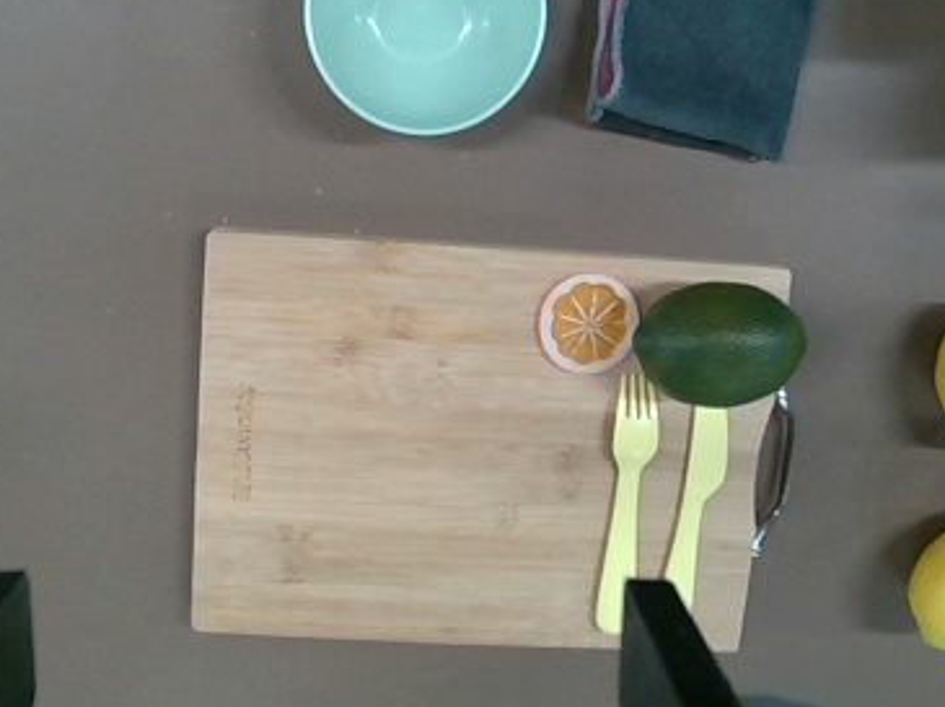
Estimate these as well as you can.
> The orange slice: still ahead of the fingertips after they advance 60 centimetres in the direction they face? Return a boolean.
false
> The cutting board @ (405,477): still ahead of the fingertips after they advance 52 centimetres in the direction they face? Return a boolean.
false
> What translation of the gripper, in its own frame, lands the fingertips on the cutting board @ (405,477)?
right 1.6 centimetres / down 12.6 centimetres / forward 40.1 centimetres
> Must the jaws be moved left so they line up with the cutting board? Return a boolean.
false
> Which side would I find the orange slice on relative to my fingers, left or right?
right
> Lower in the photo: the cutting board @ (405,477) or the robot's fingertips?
the robot's fingertips
